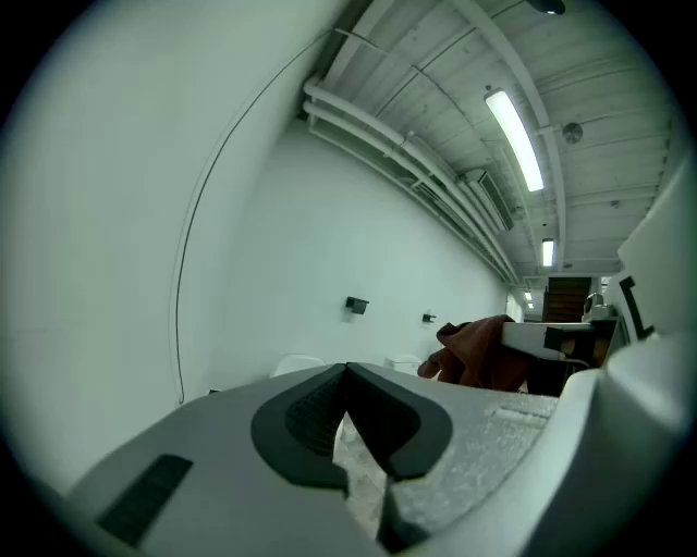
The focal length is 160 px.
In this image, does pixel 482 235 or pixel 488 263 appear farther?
pixel 488 263

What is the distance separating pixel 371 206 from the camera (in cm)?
157.3

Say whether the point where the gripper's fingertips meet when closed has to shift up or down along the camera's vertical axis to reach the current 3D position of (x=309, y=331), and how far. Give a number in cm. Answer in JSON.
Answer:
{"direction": "down", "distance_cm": 37.4}

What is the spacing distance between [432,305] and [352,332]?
124.5cm

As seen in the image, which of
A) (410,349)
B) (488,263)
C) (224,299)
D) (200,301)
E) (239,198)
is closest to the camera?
(200,301)

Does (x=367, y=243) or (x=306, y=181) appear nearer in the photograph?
(x=306, y=181)

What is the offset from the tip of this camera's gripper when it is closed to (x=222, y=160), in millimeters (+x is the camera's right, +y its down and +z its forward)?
(-527, -555, 386)

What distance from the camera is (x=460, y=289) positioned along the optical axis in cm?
240.9

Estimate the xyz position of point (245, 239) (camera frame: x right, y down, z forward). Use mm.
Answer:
(-753, -301, 1088)

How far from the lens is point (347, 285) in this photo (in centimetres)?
147.7

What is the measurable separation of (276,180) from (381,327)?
1.698 m

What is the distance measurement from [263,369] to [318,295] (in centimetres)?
76.6

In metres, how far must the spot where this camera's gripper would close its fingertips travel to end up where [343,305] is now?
1.365

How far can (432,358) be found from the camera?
170 mm

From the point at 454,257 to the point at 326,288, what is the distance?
2120 millimetres

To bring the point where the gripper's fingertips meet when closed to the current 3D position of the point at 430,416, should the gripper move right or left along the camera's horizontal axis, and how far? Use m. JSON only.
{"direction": "right", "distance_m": 0.023}

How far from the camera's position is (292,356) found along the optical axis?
1002mm

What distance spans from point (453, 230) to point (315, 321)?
2.333 m

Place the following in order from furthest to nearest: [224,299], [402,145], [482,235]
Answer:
[482,235], [402,145], [224,299]

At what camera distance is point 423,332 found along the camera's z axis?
1.979 meters

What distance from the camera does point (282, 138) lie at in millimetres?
1148

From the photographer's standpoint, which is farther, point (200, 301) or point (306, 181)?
point (306, 181)

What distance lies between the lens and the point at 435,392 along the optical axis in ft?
0.212

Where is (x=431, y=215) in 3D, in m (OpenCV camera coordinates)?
(1.152, -0.883, 2.021)

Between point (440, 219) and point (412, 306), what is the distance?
4.223 ft

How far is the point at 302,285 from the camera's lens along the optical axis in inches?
50.97

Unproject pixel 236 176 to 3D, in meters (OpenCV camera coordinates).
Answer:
(-0.603, -0.567, 0.711)
